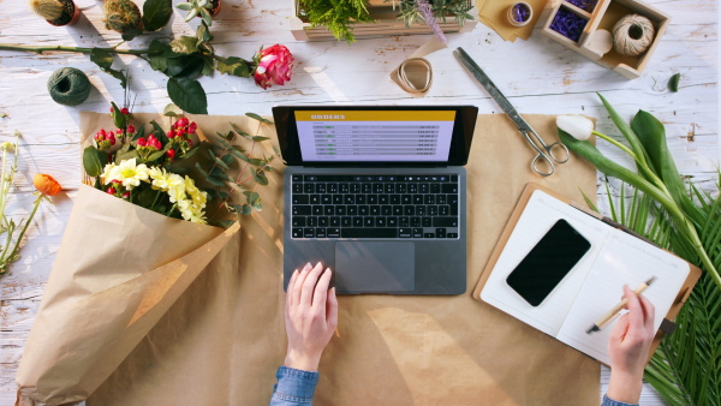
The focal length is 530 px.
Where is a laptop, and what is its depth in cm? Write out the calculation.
Position in the image: (376, 195)
Endpoints: (295, 106), (465, 288)
Apparent span = √((465 − 295)² + (288 − 106)²) = 249 px
Actual span ≈ 40.6 cm
Distance from the camera = focal length × actual span ÷ apparent span = 530 × 40.6 ÷ 249 = 86.4 cm
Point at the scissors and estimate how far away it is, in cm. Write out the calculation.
Position in the image: (517, 119)
Endpoints: (457, 49), (554, 169)
Apparent span = √((554 − 457)² + (169 − 49)²) = 154 px
Actual span ≈ 25.8 cm
Distance from the camera = focal length × actual span ÷ apparent span = 530 × 25.8 ÷ 154 = 88.8 cm
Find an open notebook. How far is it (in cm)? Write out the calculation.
Position in the image: (584, 276)
Endpoints: (490, 260), (690, 288)
Apparent span = √((690 − 490)² + (288 − 260)²) = 202 px
Actual span ≈ 33.1 cm
Distance from the camera = focal length × actual span ÷ apparent span = 530 × 33.1 ÷ 202 = 86.8 cm
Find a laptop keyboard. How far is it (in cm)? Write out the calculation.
Position in the image: (375, 207)
Endpoints: (291, 206), (458, 207)
Apparent span = √((458 − 291)² + (207 − 206)²) = 167 px
Actual span ≈ 27.2 cm
Distance from the camera = focal length × actual span ÷ apparent span = 530 × 27.2 ÷ 167 = 86.3 cm
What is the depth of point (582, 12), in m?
0.839
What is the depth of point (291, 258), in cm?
87.6
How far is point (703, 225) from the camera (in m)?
0.857
